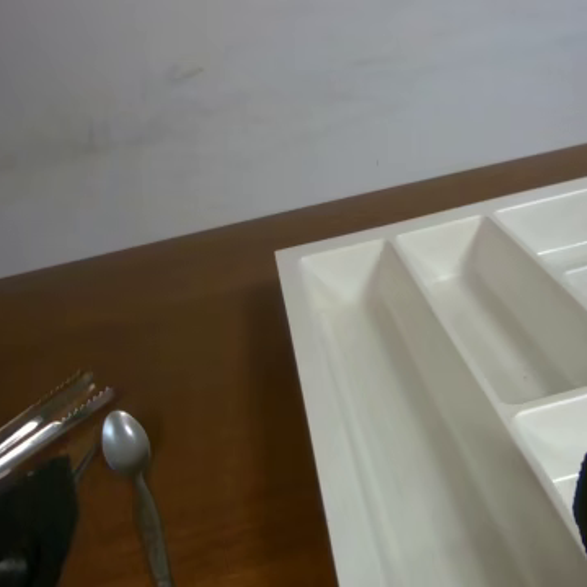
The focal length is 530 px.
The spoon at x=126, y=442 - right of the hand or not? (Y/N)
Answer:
N.
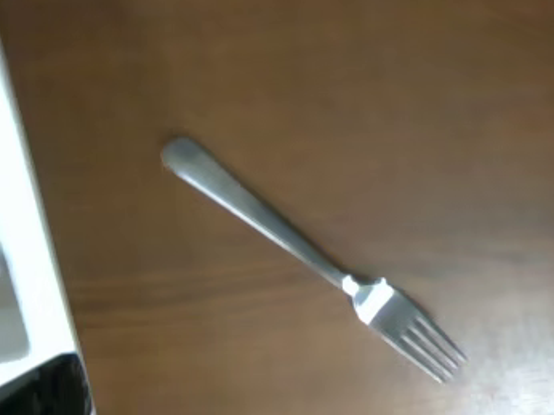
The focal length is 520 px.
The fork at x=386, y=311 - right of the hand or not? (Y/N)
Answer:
Y.
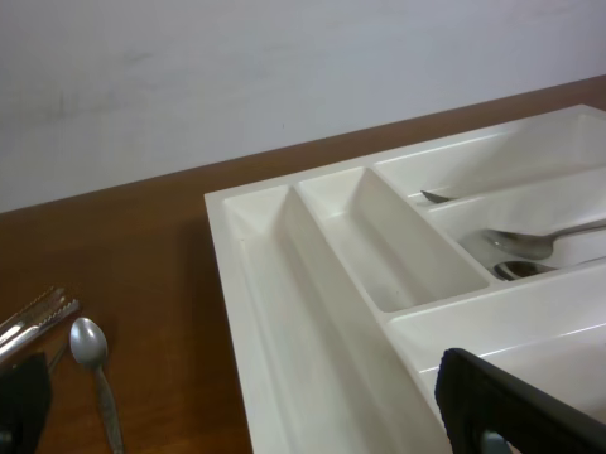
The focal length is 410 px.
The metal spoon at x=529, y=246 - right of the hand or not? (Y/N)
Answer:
Y.
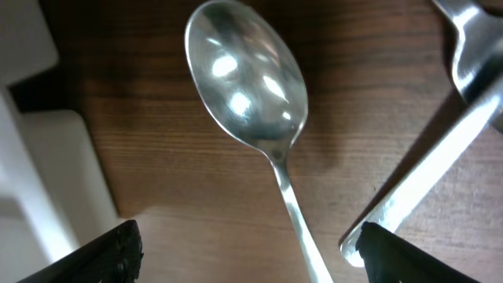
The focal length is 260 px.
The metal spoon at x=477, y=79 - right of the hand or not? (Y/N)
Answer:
Y.
